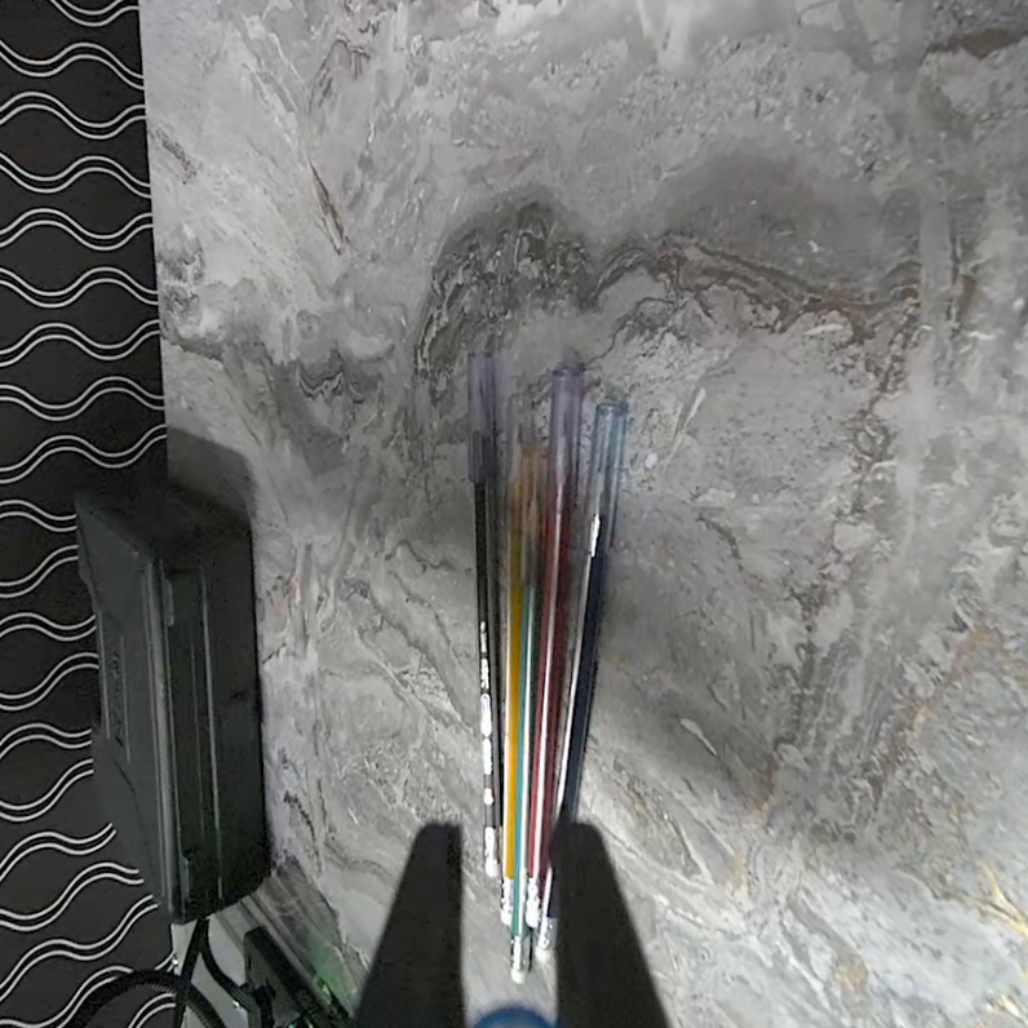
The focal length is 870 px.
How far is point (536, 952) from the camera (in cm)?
33.6
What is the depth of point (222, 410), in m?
0.56
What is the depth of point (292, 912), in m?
0.53
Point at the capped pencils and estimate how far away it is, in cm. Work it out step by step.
Location: (539, 646)
Edge pixels: (528, 974), (552, 376)
Size in pixels = sqrt((552 - 528)^2 + (974 - 376)^2) = 598 px
True size ≈ 22.1 cm
Depth = focal length * true size / size in pixels = 870 * 22.1 / 598 = 32.2 cm
